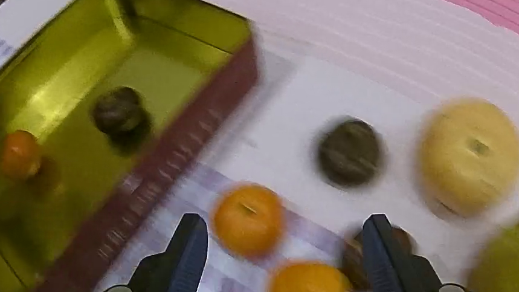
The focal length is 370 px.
Moving the dark brown round fruit near <351, 149> horizontally to reach the gold metal tray near <153, 40>: right or left? left
I'm curious, is the dark brown round fruit near <351, 149> narrower than 3 in? yes
To place the dark brown round fruit near <351, 149> at the gold metal tray near <153, 40>, would a person move it down or up in the picture? up
